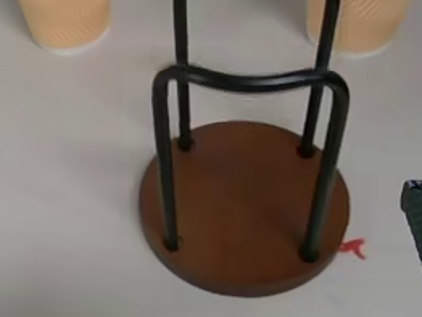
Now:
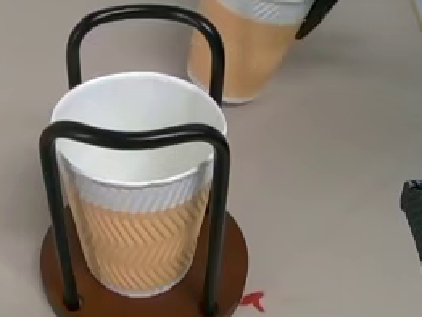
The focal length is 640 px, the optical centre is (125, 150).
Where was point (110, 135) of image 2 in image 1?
[224, 79]
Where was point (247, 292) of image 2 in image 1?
[347, 238]
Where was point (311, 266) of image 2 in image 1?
hidden
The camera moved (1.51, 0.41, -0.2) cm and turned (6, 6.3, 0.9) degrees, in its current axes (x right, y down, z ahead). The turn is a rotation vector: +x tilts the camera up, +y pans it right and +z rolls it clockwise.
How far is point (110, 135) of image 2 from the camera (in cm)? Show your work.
Same point in image 1: (224, 79)
Lens distortion: small
Corrected for the turn = (224, 79) rotated by (-6, -6.3, -0.9) degrees = (152, 146)
Disparity in x = 152 − 110 = 42 px
Pixels from centre = 152 − 125 = 27 px
Depth = (focal length × move right − pixels from centre × move ahead) / disparity = (640 × 1.51 − 27 × (-0.2)) / 42 = (966.4 − (-5.4)) / 42 = 971.8 / 42 = 23.1 cm
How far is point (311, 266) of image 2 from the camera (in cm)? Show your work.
Same point in image 1: hidden, so can't triangulate
Depth by eye ≈ 33.4 cm
